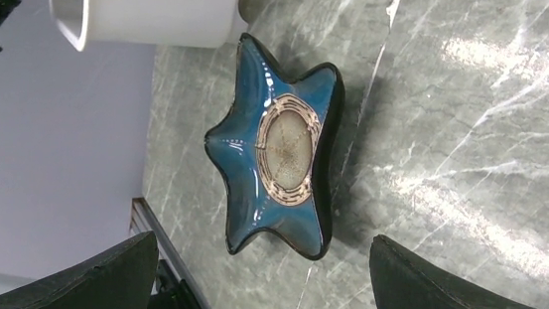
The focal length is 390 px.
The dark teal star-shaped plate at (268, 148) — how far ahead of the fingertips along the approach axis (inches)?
8.2

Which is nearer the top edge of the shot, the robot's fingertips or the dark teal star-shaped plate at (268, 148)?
the dark teal star-shaped plate at (268, 148)

